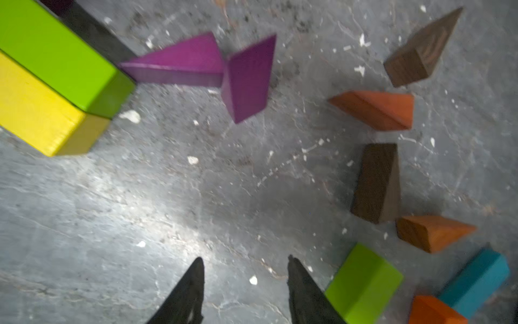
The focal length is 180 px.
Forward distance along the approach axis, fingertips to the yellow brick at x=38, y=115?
Looks like 32mm.

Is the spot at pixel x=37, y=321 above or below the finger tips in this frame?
In the frame, the spot at pixel x=37, y=321 is below the finger tips.

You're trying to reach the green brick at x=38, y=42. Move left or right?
Should be left.

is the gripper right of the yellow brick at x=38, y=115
yep

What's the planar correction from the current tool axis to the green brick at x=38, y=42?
It's 109mm to the left and 98mm up in the gripper's frame.

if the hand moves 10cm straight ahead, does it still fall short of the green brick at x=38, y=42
nope

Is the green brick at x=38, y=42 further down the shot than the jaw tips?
Nope.

